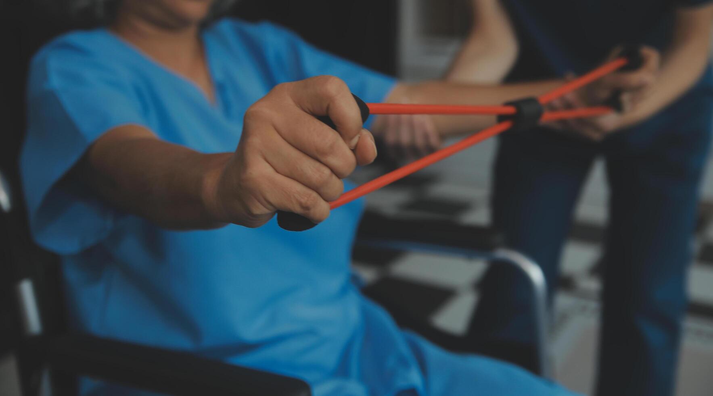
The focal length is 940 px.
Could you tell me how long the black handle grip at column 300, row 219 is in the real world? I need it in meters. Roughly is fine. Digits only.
0.13
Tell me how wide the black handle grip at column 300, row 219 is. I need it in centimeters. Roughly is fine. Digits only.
3
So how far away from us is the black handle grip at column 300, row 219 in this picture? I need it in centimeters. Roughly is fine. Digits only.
78
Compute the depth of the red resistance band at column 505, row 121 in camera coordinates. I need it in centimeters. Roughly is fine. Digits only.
97
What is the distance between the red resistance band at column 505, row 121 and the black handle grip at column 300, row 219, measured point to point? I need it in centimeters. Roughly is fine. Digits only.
29
